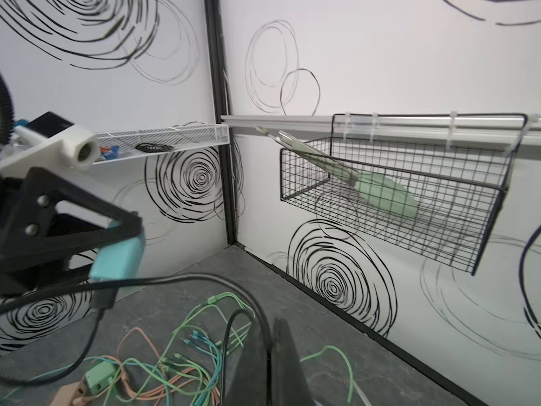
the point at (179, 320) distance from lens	54 centimetres
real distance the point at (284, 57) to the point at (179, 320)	64 centimetres
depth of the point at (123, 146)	53 centimetres
